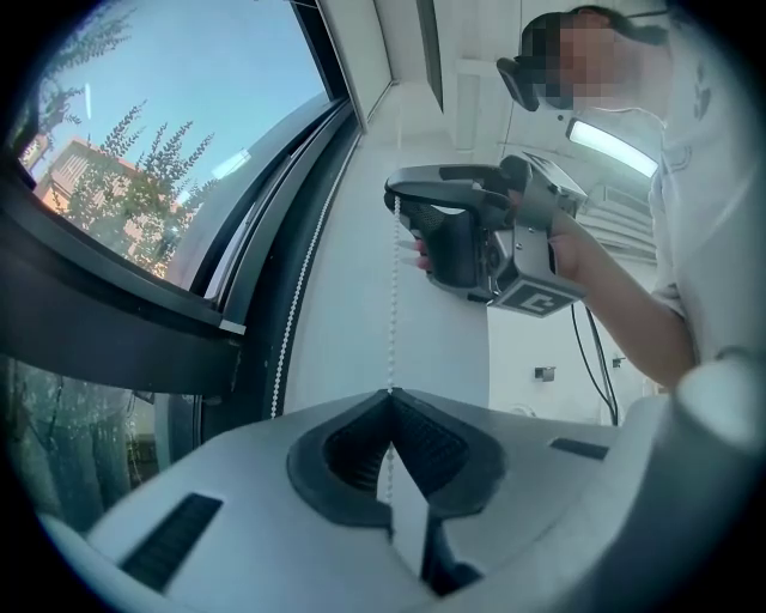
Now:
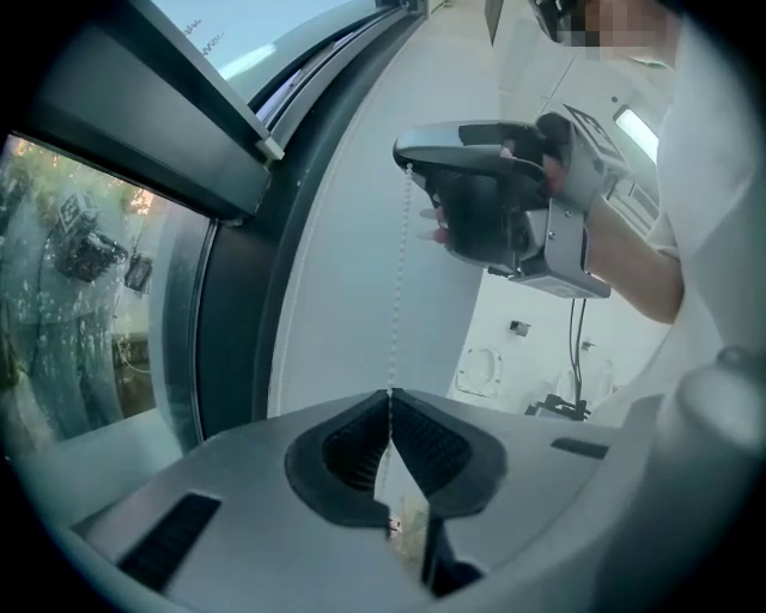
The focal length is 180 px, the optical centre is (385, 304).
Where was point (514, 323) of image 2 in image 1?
[538, 371]
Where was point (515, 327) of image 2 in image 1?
[540, 374]
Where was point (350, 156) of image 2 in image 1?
[318, 309]
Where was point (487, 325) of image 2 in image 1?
[513, 382]
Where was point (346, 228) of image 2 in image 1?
[327, 402]
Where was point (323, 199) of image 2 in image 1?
[299, 367]
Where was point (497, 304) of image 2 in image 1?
[515, 357]
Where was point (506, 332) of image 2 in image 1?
[533, 382]
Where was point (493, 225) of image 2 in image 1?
moved
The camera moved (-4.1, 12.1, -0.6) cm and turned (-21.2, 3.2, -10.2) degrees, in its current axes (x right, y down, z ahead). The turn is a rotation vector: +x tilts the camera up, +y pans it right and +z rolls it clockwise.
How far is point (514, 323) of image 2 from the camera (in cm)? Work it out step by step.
Match in image 1: (538, 371)
Lens distortion: too large to triangulate
Estimated depth ≈ 155.9 cm
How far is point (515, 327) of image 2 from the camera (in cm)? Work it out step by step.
Match in image 1: (540, 374)
Lens distortion: too large to triangulate
Estimated depth ≈ 155.2 cm
